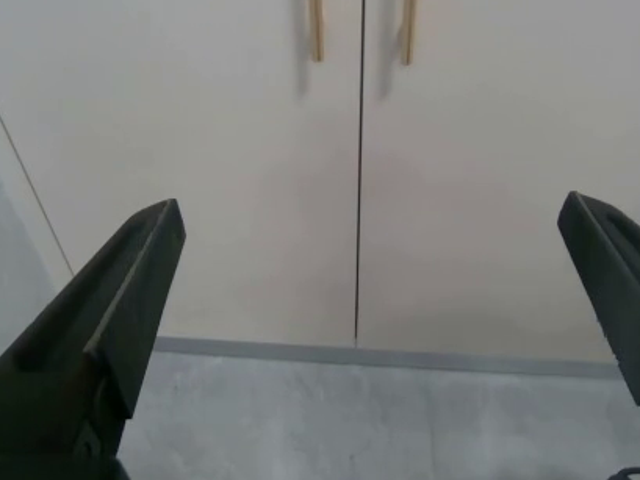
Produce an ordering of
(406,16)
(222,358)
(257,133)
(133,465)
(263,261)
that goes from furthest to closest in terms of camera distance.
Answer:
1. (222,358)
2. (133,465)
3. (263,261)
4. (257,133)
5. (406,16)

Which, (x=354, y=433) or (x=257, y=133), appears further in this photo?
(x=354, y=433)

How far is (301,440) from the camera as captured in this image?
2.470 feet

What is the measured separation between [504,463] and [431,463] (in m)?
0.10

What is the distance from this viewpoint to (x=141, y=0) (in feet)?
1.50

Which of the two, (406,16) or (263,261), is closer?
(406,16)

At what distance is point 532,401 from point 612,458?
0.13 m

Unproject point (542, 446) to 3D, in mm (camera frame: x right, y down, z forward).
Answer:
(323, 300, 725)

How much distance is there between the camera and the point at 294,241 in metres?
0.62

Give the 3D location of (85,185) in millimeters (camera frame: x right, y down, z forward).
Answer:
(-273, -63, 599)

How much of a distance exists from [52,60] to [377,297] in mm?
457

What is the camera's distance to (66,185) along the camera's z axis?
603 millimetres

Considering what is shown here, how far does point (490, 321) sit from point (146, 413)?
1.760 ft

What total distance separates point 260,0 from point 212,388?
0.59 metres

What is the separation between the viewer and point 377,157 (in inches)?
21.07

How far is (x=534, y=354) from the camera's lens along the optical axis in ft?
2.34

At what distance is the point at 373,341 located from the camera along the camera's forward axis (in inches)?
28.83

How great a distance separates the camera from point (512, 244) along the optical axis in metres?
0.59

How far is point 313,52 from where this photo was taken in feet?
1.46

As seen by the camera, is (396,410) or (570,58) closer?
(570,58)

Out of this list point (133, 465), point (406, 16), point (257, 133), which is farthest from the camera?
point (133, 465)

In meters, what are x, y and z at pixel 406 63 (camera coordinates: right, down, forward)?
(0.076, -0.155, 0.445)

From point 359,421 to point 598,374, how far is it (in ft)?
1.28
